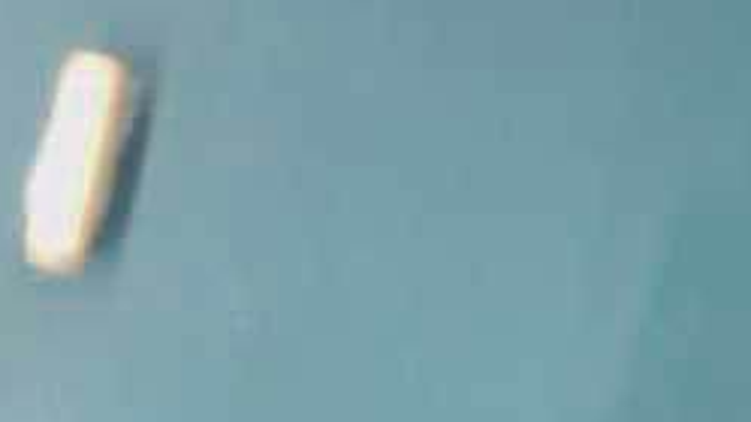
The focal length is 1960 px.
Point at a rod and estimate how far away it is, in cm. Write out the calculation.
Pixel: (79, 164)
Opposite edges: (46, 273), (109, 56)
Span in the image = sqrt((109 - 46)^2 + (273 - 56)^2) = 226 px
Physical span ≈ 2.9 cm
Depth = focal length * physical span / span in the image = 1960 * 2.9 / 226 = 25.2 cm
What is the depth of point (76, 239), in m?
0.254
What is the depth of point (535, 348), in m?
0.262
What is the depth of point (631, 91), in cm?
26.3
